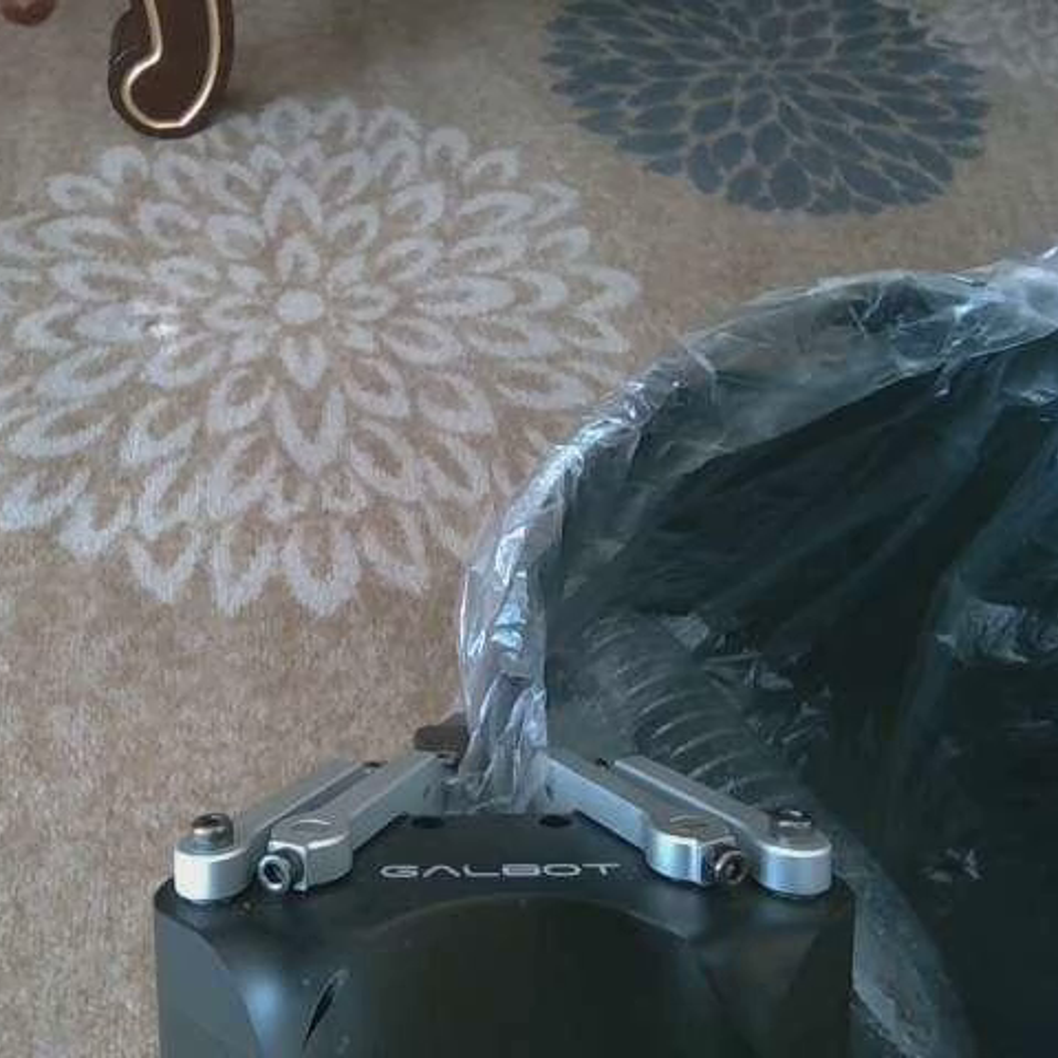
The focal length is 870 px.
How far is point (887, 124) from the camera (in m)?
0.709
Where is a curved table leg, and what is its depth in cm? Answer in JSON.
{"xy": [170, 54], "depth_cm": 60.5}
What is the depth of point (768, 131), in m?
0.696
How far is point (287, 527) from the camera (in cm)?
48.6
